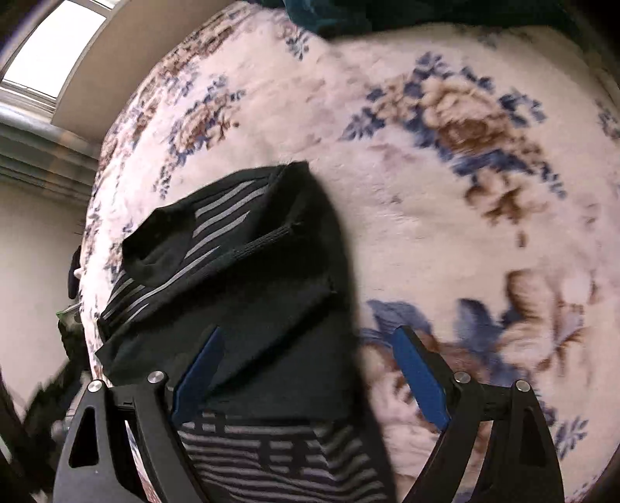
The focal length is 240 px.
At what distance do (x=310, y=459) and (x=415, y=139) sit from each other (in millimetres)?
363

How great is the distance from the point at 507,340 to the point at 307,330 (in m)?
0.194

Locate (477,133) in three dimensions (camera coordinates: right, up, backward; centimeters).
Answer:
(18.1, 14.1, -18.3)

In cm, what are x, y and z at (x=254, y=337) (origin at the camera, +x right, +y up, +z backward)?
(-5.5, -7.4, -22.4)

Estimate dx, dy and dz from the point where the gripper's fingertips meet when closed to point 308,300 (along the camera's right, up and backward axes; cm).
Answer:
(-0.3, 0.3, -8.6)

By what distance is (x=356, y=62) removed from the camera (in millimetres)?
252

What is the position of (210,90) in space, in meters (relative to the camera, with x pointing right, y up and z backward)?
(-0.210, 0.361, -0.370)

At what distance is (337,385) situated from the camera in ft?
0.647

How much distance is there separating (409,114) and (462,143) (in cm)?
6.9

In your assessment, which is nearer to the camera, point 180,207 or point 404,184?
point 404,184

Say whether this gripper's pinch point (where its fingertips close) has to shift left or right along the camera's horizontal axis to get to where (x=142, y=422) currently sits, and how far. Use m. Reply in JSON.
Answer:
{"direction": "left", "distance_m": 0.051}

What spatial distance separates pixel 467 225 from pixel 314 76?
0.960 ft

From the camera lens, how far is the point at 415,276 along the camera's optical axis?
0.202m

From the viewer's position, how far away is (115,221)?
1.494ft

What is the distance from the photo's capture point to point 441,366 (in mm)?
74

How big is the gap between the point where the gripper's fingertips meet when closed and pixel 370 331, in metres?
0.103

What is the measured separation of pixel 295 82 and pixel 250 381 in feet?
1.313

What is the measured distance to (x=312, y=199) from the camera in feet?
0.750

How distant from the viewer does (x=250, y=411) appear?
8.38 inches

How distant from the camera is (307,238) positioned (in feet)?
0.735

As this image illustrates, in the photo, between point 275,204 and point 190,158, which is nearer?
point 275,204

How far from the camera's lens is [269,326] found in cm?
22.2

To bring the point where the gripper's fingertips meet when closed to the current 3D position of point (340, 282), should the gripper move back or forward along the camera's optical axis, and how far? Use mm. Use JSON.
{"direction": "forward", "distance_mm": 91}

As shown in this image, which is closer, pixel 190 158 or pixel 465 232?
pixel 465 232

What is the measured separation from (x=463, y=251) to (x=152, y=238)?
43.1 centimetres
